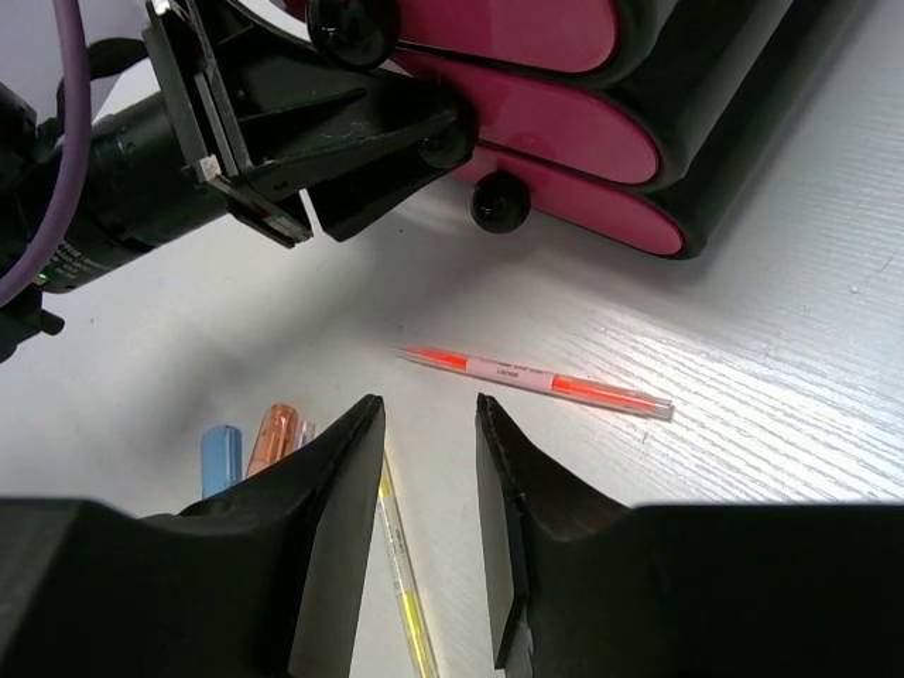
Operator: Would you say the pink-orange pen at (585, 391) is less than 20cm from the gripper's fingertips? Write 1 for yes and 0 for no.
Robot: 1
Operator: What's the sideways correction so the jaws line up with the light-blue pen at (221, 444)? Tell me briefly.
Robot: For the light-blue pen at (221, 444): 14.3cm to the left.
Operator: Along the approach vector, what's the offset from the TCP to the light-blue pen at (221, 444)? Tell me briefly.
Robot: Estimated 9.3cm.
